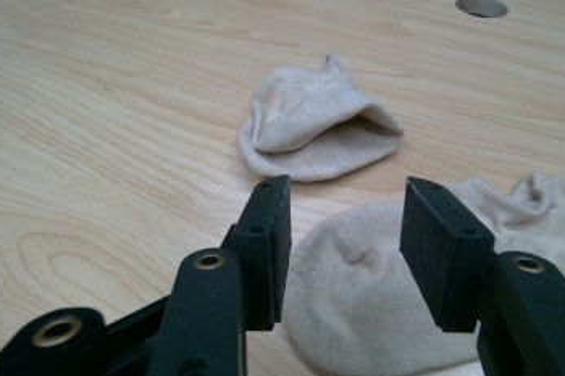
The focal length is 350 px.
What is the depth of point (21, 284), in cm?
15.3
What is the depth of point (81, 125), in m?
0.222
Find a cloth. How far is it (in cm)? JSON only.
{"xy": [320, 129], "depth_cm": 18.5}
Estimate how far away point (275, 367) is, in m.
0.134
